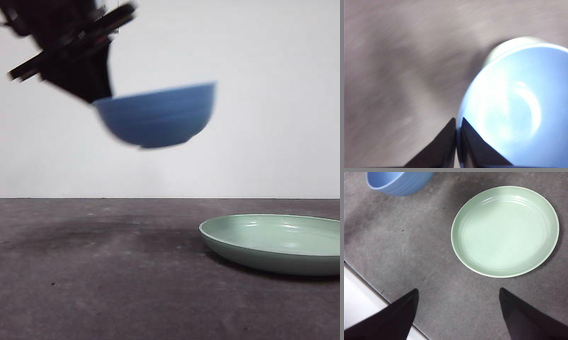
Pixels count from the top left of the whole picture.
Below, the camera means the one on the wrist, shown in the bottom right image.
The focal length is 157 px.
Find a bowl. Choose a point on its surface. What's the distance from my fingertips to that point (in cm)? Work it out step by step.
Where the fingertips would meet: at (460, 293), depth ≈ 12.3 cm
Bowl: at (396, 182), depth ≈ 23.7 cm
Forward = object depth - fingertip depth = 23.7 - 12.3 = 11.4 cm
Right of the fingertips ≈ -9.4 cm
Down from the fingertips ≈ -13.8 cm
Straight-line distance = sqrt(forward^2 + right^2 + down^2) = sqrt(11.4^2 + (-9.4)^2 + (-13.8)^2) = 20.2 cm
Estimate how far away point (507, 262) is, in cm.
30.1
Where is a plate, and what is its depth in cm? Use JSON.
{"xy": [505, 231], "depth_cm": 32.6}
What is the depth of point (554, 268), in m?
0.276
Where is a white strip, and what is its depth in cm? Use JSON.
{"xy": [365, 312], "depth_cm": 35.0}
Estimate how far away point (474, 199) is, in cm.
35.8
